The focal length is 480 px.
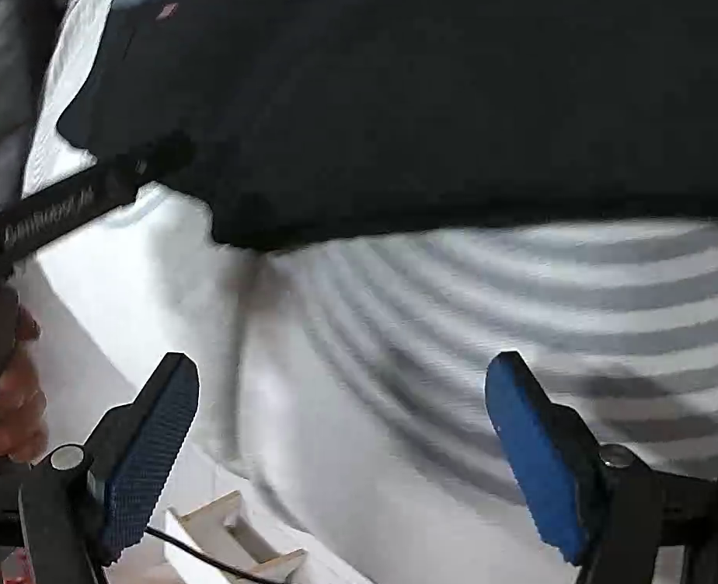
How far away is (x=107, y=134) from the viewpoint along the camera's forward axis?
342mm

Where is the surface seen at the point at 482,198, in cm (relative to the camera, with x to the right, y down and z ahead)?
(4.4, -3.3, 16.5)

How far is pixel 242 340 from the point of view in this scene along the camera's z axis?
288 millimetres

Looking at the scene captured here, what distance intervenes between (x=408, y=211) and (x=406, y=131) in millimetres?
33

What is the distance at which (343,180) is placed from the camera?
20.9cm

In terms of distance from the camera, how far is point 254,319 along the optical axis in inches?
11.00

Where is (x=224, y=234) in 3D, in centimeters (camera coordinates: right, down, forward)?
(-7.5, -3.1, 26.0)

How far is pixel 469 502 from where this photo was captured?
0.545 ft

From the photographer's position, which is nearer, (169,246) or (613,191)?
(613,191)

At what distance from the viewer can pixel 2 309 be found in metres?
0.15

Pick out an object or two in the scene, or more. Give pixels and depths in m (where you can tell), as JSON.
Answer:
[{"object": "pants", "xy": [545, 78], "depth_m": 0.146}, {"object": "white box", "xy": [236, 561]}, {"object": "sheet", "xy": [625, 298], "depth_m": 0.133}]

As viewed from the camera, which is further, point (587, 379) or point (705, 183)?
point (587, 379)

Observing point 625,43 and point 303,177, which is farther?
point 303,177

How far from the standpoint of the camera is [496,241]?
0.540 feet

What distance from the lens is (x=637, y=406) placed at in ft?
0.42

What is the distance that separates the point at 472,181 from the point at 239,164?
139mm

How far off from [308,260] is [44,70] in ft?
2.50

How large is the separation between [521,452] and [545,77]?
124mm
